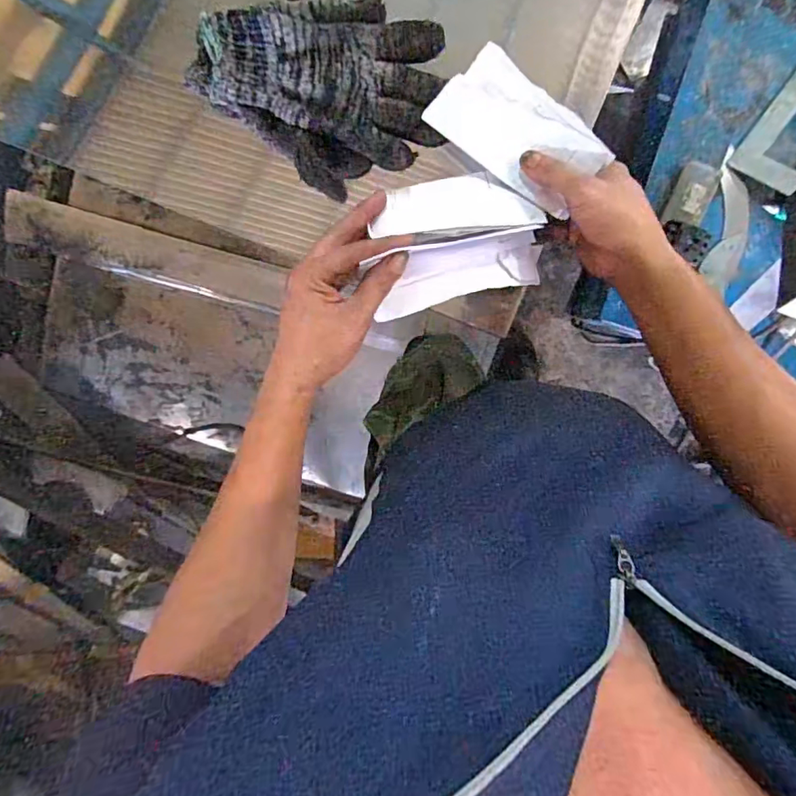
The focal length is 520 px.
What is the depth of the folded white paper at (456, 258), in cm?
45.7
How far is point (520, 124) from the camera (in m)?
0.446
